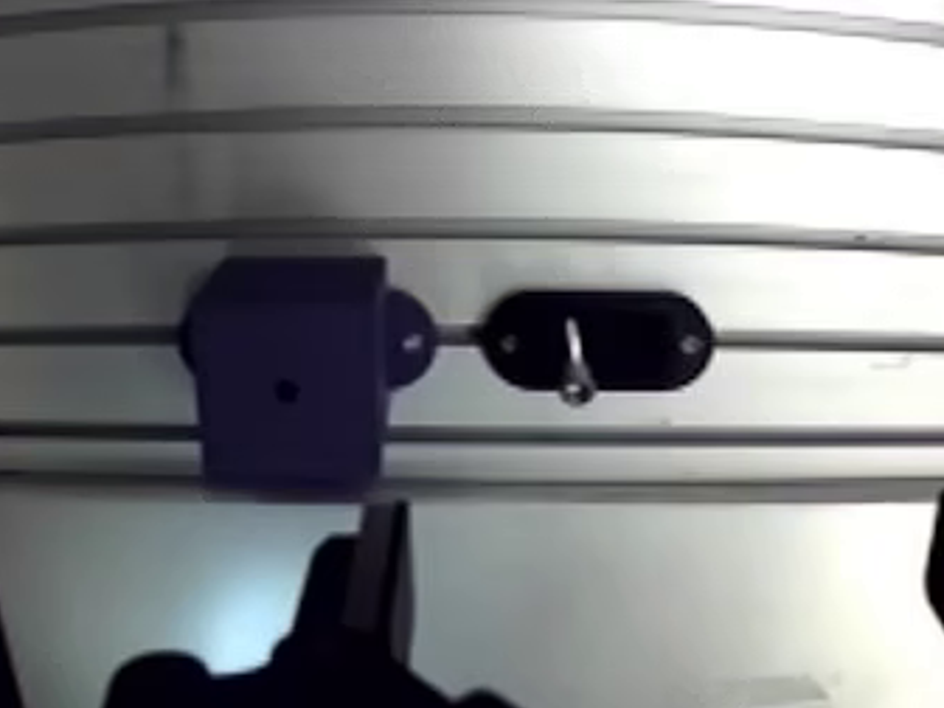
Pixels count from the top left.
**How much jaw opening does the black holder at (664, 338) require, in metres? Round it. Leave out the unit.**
0.04

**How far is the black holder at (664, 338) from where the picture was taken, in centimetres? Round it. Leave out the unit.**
48

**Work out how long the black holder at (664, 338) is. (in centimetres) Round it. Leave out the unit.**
11

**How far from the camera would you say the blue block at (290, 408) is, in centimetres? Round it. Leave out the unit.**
43

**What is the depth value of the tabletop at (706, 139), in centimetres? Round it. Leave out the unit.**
46

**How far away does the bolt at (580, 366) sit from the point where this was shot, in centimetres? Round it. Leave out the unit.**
45

